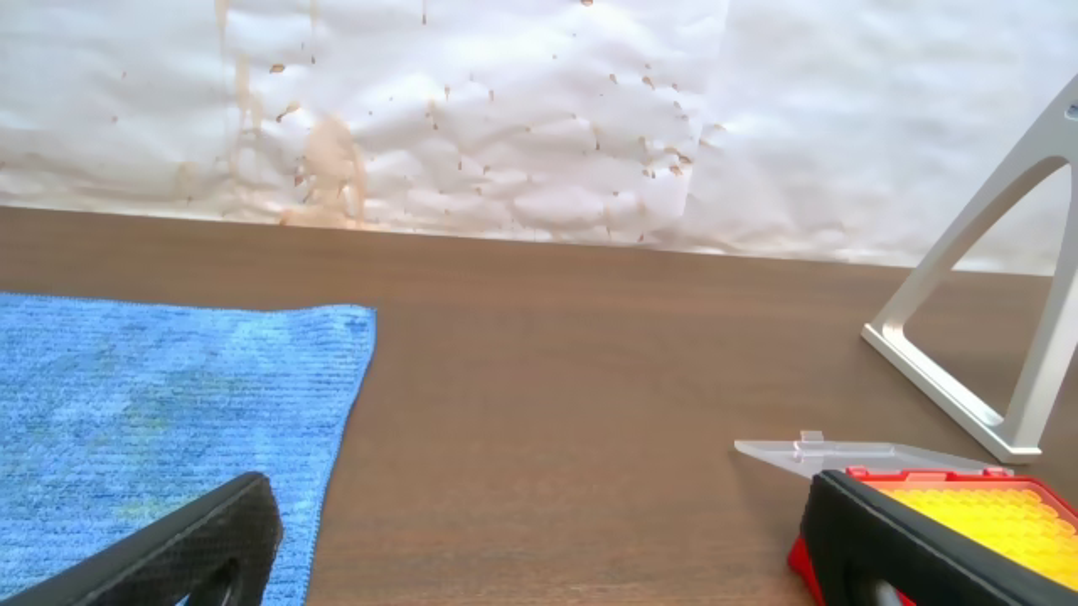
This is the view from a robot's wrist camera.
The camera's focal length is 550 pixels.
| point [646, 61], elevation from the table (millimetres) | 202 |
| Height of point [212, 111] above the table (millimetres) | 113 |
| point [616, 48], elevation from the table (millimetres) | 210 |
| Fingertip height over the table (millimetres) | 171 |
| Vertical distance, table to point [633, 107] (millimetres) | 156 |
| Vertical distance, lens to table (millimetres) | 249 |
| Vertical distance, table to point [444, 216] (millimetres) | 21 |
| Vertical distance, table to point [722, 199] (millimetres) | 65 |
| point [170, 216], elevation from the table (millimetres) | 0 |
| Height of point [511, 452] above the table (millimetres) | 0 |
